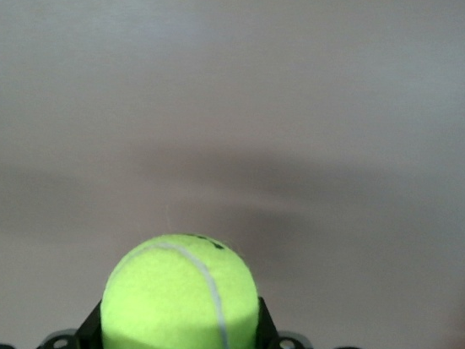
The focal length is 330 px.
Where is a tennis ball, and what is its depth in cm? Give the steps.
Pixel: (180, 305)
Endpoints: (100, 313), (257, 313)
Span in the image = 257 − 100 = 157 px
True span ≈ 6.5 cm
Distance from the camera = focal length × true span ÷ span in the image = 330 × 6.5 ÷ 157 = 13.7 cm
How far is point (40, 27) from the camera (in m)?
0.250
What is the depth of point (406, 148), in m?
0.293
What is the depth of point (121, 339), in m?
0.125
